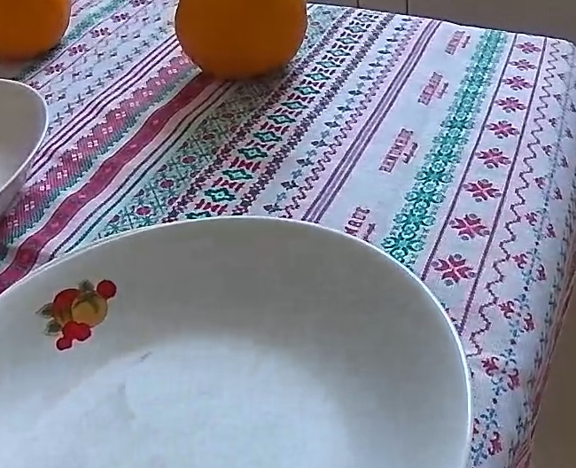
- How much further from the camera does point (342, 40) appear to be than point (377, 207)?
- 0.137 meters
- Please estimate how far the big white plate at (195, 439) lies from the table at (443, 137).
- 0.223 meters
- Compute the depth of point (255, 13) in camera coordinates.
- 0.369 meters
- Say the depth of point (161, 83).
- 0.414 meters
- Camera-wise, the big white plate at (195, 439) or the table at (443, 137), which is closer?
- The big white plate
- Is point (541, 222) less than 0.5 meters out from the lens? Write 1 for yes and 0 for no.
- 1
